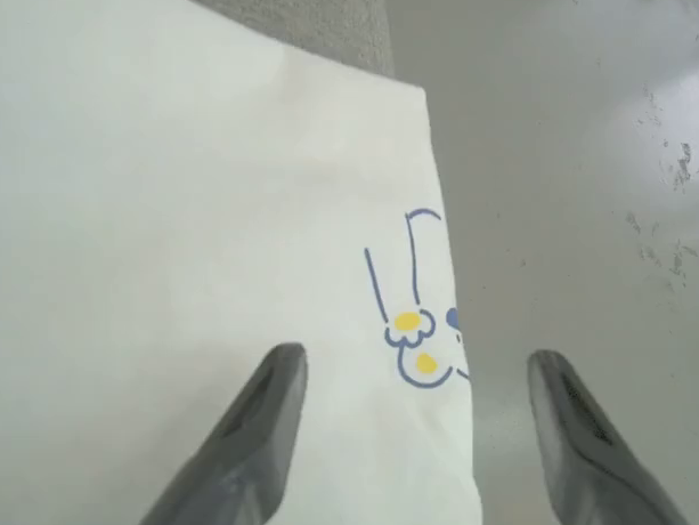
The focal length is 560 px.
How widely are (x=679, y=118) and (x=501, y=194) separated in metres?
0.468

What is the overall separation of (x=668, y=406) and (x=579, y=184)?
0.345 meters

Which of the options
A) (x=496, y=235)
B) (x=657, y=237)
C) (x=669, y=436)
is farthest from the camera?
(x=657, y=237)

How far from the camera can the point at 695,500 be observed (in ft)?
2.453

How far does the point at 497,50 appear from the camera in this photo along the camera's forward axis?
29.78 inches

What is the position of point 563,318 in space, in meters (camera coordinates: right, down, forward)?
(0.275, 0.073, 0.699)

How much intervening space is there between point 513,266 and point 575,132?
25.2 centimetres

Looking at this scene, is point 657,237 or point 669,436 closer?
point 669,436

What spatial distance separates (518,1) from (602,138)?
0.229 m

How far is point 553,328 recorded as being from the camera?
68.7 centimetres

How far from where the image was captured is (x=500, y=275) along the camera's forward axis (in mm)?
667

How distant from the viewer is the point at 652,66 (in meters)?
0.928

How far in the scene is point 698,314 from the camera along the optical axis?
0.839 metres

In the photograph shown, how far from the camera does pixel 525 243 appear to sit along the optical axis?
0.699 meters

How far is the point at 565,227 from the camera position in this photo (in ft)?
2.427

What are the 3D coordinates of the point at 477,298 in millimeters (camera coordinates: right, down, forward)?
(148, 42, 641)
